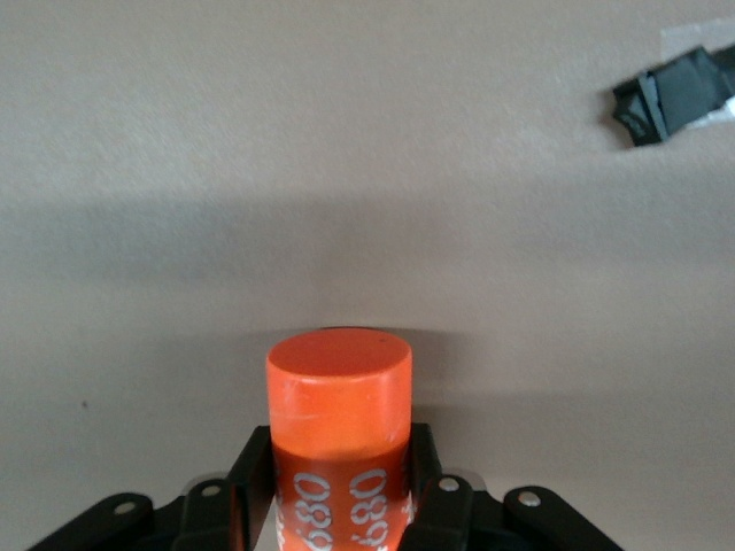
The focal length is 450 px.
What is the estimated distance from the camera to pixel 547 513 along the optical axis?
10.1 centimetres

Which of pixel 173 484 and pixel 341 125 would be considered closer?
pixel 341 125

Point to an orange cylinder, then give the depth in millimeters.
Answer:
(341, 426), 124 millimeters

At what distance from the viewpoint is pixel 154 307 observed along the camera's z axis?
16.8 cm

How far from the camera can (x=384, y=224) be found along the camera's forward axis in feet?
0.507

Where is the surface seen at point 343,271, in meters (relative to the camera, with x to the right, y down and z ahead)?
(-0.010, -0.003, 0.159)

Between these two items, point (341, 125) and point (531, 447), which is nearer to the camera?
point (341, 125)

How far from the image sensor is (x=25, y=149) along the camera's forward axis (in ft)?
0.520

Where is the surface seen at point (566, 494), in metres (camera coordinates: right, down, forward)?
(0.076, 0.083, 0.172)

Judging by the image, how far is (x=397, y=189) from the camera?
15.2cm

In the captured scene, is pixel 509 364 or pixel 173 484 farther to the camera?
pixel 173 484

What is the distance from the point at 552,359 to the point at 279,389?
3.85 inches

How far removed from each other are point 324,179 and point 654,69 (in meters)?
0.105

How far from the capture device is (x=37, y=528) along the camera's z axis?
0.640 feet

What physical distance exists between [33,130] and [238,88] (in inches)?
3.01

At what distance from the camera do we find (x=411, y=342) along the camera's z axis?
16.3 centimetres

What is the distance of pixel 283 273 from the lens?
16.1 centimetres

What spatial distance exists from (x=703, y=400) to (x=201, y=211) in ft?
0.634
